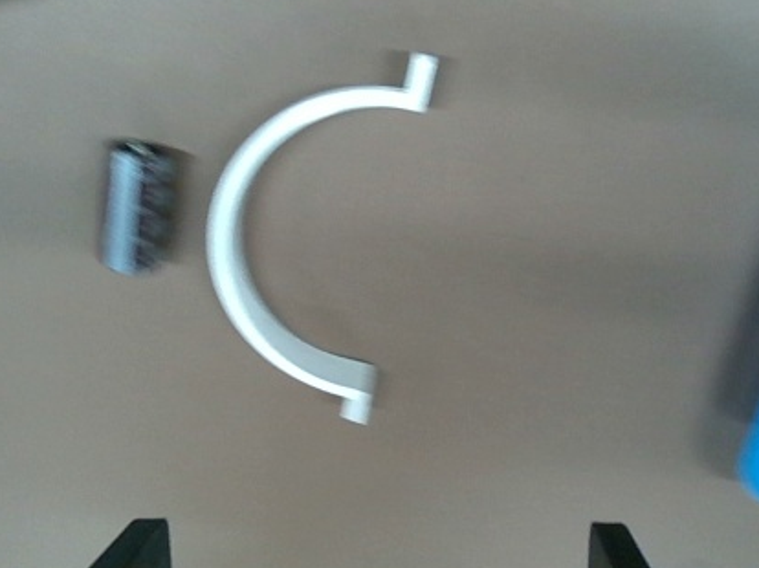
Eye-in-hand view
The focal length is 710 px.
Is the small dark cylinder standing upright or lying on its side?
Lying on its side

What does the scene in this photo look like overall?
A white C-shaped piece with a tab at each end rests on a plain brownish-grey surface, with a small dark and silvery cylinder to its left. Part of a blue object shows at the right edge. Two dark gripper tips poke in at the bottom, and the picture is a little blurry.

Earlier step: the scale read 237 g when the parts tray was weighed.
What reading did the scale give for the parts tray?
237 g

Not the length, the width: how wide is the capacitor at (142, 207) in m? A rough figure will do.
Just about 0.04 m.

